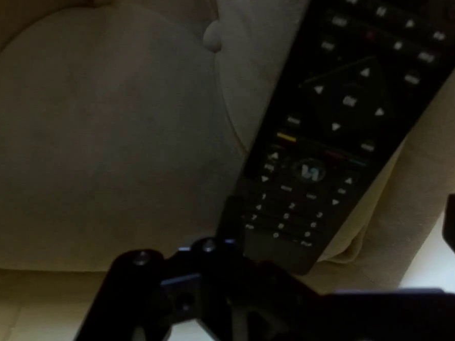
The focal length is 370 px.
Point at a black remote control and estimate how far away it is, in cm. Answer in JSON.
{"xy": [390, 28], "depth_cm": 12.3}
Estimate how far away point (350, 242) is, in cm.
27.3
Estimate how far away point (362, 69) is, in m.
0.133
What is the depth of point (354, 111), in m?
0.144
